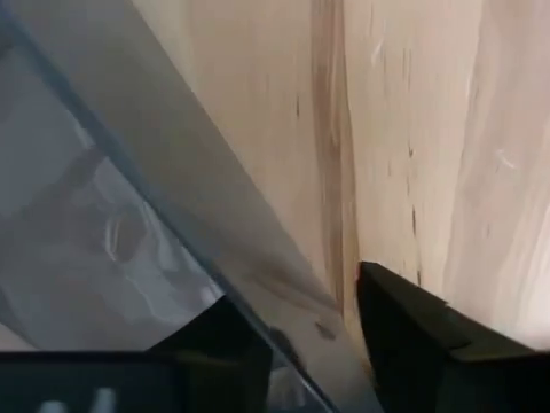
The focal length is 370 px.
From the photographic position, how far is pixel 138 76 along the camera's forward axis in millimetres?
112

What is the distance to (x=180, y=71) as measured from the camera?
122 millimetres

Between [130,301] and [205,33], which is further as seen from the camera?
[130,301]

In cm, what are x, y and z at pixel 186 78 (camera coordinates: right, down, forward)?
(-2.9, -4.2, 12.3)

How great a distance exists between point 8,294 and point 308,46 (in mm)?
150

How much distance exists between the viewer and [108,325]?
0.161 m

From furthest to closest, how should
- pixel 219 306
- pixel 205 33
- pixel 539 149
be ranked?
pixel 539 149
pixel 205 33
pixel 219 306

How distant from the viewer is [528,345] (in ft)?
0.676

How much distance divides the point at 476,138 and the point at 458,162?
11 millimetres

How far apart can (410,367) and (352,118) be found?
0.090m

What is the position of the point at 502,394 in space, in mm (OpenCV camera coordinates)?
(30, 24, 47)

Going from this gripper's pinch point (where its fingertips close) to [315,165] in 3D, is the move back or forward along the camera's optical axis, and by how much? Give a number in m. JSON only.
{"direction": "forward", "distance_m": 0.034}

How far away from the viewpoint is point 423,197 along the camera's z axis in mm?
154

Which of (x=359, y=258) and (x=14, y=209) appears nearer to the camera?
(x=14, y=209)

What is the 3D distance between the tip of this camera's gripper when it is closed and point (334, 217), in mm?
49

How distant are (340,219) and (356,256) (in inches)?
0.84

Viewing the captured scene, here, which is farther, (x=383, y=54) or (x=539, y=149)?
(x=539, y=149)

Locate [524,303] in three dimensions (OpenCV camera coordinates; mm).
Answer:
(132, 51, 190)

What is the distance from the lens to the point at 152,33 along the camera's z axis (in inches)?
4.47

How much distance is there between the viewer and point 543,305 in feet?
0.629

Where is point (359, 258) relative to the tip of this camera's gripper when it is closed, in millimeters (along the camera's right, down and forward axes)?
(24, 4, 56)

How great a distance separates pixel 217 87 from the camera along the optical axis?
12.5 centimetres

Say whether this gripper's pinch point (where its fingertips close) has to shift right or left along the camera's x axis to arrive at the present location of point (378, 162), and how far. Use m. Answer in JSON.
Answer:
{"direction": "right", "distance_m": 0.027}

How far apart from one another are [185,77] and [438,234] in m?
0.124

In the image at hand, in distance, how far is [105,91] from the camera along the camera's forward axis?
0.355 ft

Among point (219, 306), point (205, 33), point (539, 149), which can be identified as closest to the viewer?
point (219, 306)

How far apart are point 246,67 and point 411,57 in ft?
0.188
